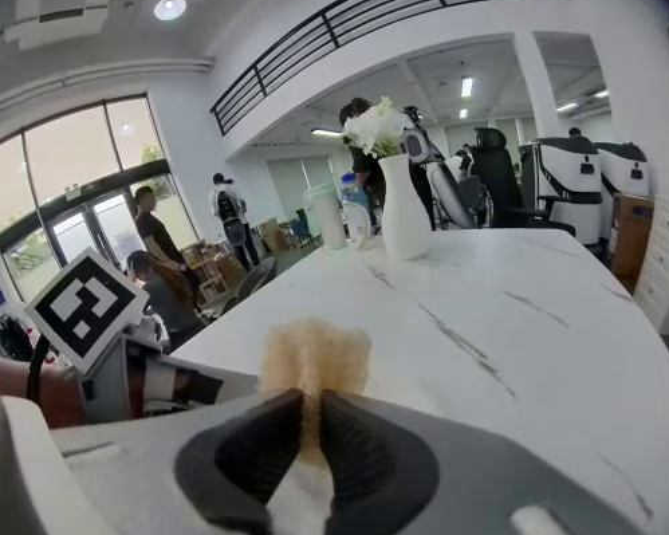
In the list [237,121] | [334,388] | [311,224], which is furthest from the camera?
[237,121]

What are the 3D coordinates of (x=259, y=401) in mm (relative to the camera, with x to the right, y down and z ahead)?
(-34, 61, 76)

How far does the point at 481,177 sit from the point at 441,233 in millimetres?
1145

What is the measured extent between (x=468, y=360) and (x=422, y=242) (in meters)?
0.266

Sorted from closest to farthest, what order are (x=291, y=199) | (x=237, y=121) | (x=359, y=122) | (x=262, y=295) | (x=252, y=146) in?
(x=359, y=122), (x=262, y=295), (x=237, y=121), (x=252, y=146), (x=291, y=199)

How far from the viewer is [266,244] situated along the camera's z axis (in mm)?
4803

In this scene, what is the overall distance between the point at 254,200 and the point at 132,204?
107.22 inches

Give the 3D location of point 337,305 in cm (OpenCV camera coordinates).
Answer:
(0.5, 6.1, 32.7)

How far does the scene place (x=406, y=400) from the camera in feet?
0.495

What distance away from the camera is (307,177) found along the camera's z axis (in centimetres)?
599.3

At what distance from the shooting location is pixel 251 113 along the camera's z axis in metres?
3.190

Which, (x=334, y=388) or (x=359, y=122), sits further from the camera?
(x=359, y=122)

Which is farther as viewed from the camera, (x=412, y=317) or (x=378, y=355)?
(x=412, y=317)

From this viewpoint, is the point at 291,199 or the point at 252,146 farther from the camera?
the point at 291,199

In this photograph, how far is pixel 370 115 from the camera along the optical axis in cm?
31.3

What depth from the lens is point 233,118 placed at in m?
3.564

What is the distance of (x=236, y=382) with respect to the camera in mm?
123

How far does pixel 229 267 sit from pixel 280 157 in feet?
11.852

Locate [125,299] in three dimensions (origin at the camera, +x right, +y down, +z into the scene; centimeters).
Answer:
(-12.9, 1.7, 8.6)

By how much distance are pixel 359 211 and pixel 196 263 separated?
9.732 feet

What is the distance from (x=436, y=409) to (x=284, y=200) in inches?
231.45

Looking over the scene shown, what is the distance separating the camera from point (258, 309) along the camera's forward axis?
38.4cm

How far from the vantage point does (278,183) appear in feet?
17.283
